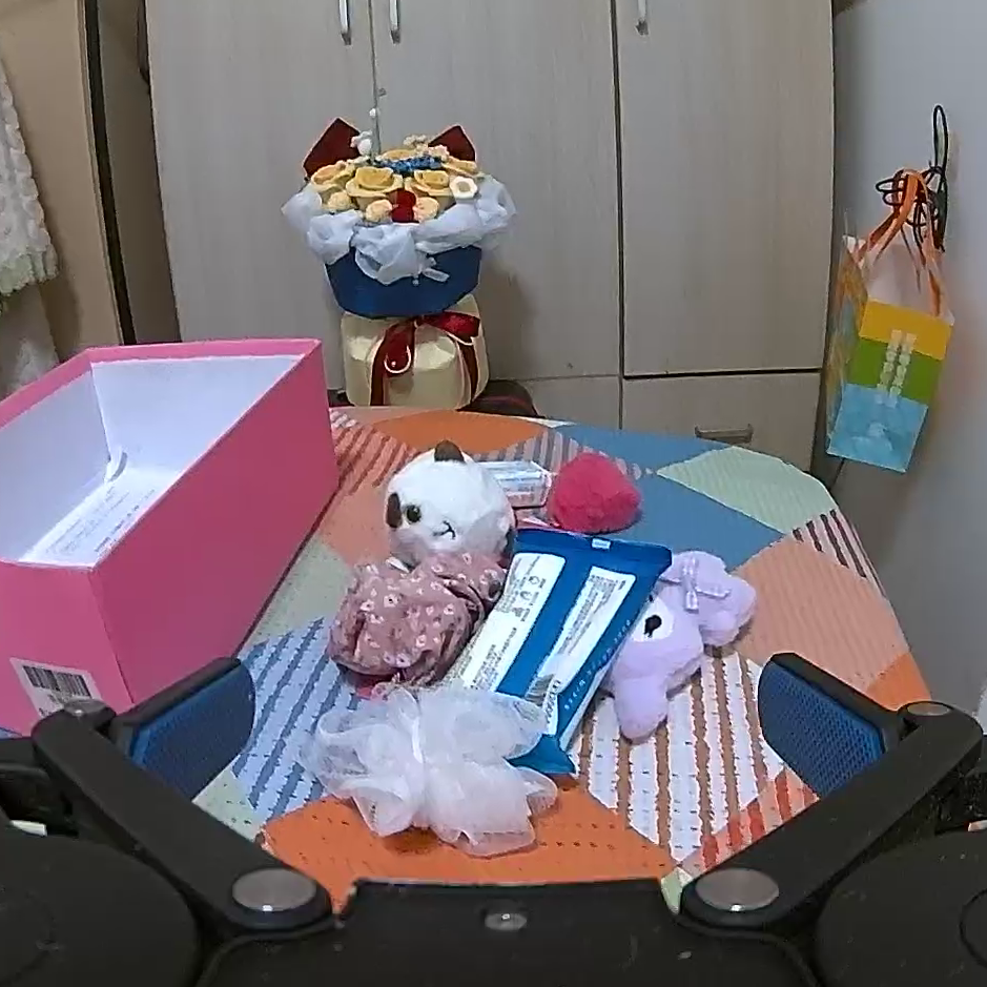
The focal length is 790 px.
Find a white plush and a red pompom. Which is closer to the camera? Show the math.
White plush: pixel (449, 500), depth ≈ 41.9 cm
Red pompom: pixel (595, 496), depth ≈ 48.9 cm
Comparison: 41.9 < 48.9
Answer: white plush
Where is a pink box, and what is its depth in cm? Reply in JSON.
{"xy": [75, 510], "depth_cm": 53.0}
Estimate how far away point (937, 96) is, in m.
0.764
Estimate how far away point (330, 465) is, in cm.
54.7
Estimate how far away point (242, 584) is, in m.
0.406
